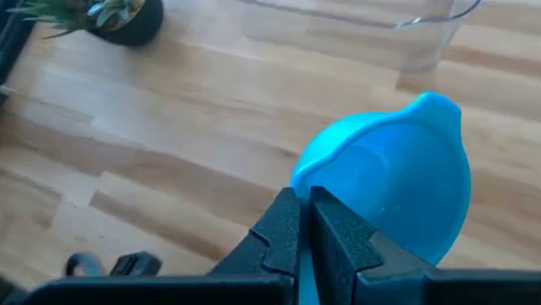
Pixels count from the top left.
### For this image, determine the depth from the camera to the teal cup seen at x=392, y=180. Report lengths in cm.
13 centimeters

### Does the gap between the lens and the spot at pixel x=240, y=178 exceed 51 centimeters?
no

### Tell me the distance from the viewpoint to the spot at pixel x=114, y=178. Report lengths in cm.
41 centimeters

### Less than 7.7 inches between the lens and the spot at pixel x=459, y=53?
no

